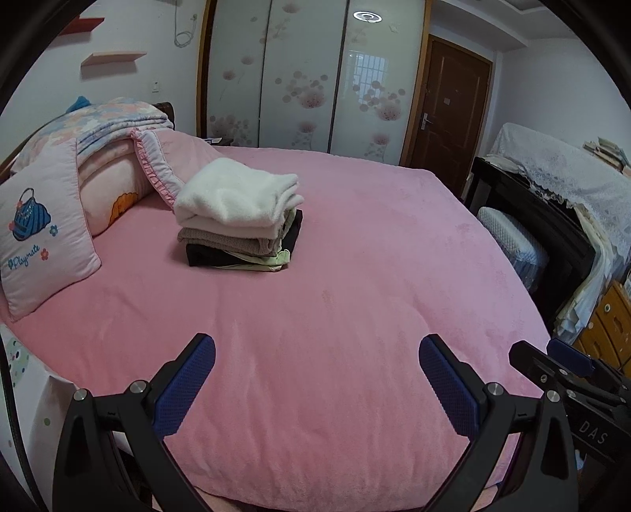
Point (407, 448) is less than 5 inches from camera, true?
No
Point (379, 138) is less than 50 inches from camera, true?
No
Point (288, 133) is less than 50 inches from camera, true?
No
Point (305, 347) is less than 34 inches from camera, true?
Yes
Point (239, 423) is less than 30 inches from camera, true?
Yes
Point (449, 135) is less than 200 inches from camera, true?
Yes
